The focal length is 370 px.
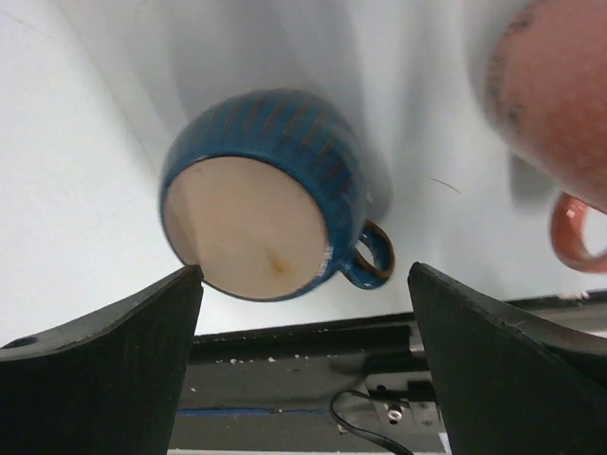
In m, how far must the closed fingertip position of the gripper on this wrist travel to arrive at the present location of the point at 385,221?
0.06

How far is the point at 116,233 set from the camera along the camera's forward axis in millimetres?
234

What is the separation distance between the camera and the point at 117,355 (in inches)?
3.28

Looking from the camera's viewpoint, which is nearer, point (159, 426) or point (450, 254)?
point (159, 426)

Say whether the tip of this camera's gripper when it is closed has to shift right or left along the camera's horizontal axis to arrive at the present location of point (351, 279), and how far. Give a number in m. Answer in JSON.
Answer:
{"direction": "right", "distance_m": 0.019}

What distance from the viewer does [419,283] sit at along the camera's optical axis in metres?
0.14

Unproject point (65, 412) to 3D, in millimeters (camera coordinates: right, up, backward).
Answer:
(-44, -33, -67)

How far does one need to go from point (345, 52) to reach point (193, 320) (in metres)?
0.12

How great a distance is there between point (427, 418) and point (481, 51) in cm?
23.6

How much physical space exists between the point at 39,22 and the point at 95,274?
0.518 feet

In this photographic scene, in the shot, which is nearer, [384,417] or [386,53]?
[386,53]

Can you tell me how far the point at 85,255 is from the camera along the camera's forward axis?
0.823ft

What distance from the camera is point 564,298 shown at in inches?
7.76

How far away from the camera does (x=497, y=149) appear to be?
0.16 meters

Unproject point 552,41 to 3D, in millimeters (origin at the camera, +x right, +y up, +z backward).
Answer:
(71, 55, -106)

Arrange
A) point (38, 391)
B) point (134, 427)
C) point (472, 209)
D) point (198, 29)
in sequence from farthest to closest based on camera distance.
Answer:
point (472, 209) > point (198, 29) > point (134, 427) > point (38, 391)

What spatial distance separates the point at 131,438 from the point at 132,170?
15.2cm

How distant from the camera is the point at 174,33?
0.16m

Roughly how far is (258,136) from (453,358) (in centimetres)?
9.0

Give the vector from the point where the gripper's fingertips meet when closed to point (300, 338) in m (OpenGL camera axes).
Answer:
(-0.004, -0.060, -0.111)

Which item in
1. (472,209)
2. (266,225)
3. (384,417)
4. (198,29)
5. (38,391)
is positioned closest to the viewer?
(38,391)

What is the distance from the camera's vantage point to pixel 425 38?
144mm

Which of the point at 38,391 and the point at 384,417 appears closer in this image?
the point at 38,391

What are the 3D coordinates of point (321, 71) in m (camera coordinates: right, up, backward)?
(0.006, 0.068, -0.158)

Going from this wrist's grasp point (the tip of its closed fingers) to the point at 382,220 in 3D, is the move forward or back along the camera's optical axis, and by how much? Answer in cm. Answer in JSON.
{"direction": "forward", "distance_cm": 4.3}

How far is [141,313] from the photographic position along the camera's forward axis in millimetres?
95

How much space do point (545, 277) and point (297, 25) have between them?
17.4cm
